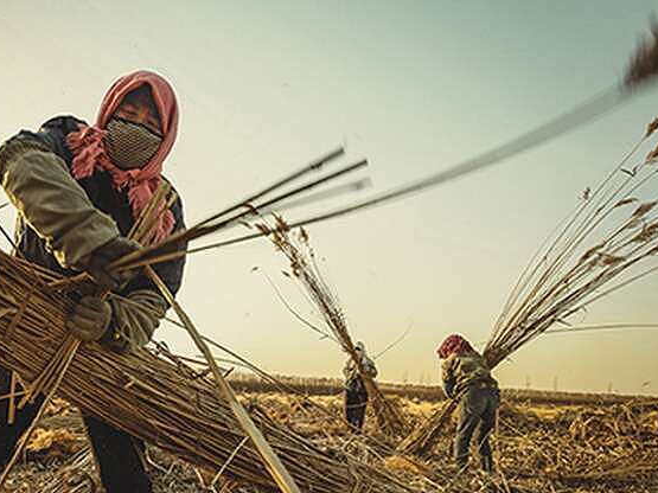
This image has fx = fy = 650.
How far away from the viewer does the dark jacket located at (103, 202) sit?
about 2.03 metres
Is the face mask more than 0.086 metres in width? Return a boolean.
true
Camera distance of the face mask?
about 1.98 metres
What would you say the width of the dark jacket located at (103, 202) is?
about 0.47 metres
